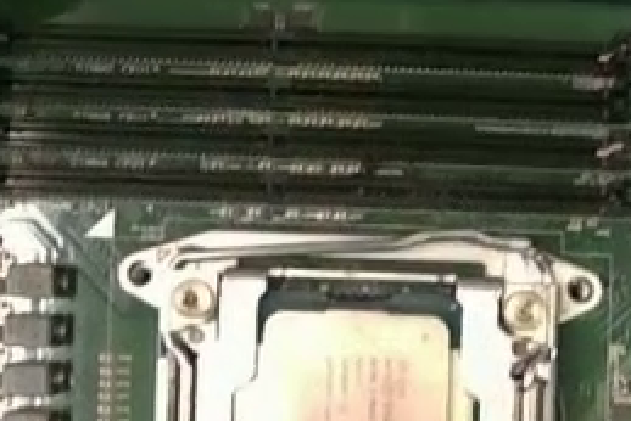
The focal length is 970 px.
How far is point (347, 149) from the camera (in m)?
0.205
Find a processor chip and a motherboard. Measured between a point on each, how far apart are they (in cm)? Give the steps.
Processor chip: pixel (344, 407), depth: about 19.9 cm
Motherboard: pixel (86, 354), depth: about 20.6 cm
Gap in the image plane: about 5.6 cm
Depth gap = 20.6 - 19.9 = 0.7 cm
Total distance = sqrt(gap in the image plane^2 + depth gap^2) = sqrt(5.6^2 + 0.7^2) = 5.6 cm
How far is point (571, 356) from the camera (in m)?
0.207
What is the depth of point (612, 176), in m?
0.202
